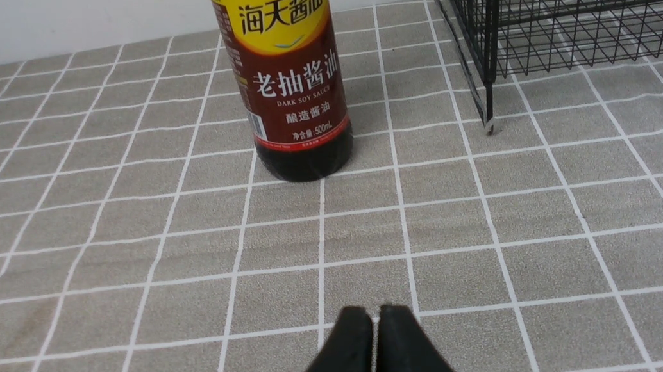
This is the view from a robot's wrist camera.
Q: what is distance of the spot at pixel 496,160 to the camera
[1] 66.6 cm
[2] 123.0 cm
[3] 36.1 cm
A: [3] 36.1 cm
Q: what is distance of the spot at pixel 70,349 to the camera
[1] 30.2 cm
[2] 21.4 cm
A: [1] 30.2 cm
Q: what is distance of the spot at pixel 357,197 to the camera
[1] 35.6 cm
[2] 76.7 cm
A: [1] 35.6 cm
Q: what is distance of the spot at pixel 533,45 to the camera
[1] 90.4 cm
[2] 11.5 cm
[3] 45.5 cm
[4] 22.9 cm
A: [3] 45.5 cm
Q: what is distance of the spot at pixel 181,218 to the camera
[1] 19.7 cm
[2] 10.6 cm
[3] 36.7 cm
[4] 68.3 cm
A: [3] 36.7 cm
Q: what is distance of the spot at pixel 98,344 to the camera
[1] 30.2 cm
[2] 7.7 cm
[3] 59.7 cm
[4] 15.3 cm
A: [1] 30.2 cm
